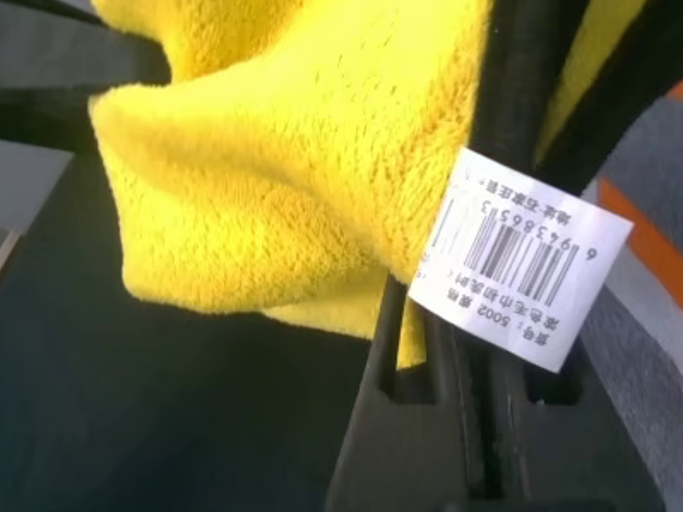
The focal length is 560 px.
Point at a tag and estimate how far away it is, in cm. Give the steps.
Pixel: (528, 257)
Endpoints: (435, 225), (595, 299)
Apparent span = sqrt((595 - 435)^2 + (299 - 225)^2) = 176 px
Real span ≈ 2.5 cm
Depth = focal length * real span / apparent span = 560 * 2.5 / 176 = 8.0 cm
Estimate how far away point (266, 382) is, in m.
0.349
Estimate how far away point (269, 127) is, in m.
0.119
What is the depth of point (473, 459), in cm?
7.4
